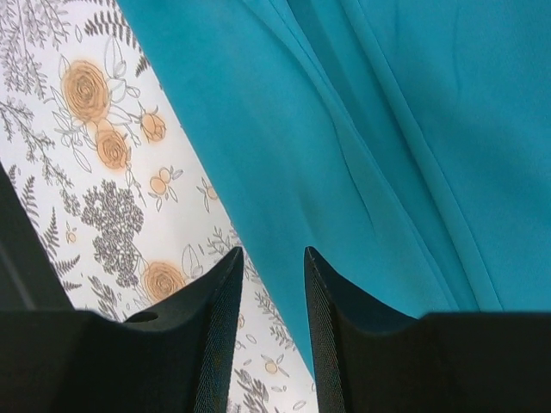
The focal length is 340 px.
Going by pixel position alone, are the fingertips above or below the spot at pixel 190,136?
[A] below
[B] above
[A] below
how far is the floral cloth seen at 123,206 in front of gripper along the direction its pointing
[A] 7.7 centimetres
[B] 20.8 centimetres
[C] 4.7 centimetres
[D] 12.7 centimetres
[A] 7.7 centimetres
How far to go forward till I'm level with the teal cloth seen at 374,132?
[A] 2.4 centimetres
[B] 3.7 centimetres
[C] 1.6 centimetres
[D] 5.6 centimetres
[D] 5.6 centimetres
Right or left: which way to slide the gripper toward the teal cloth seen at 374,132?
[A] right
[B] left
[A] right
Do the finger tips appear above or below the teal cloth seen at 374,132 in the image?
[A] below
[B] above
[A] below
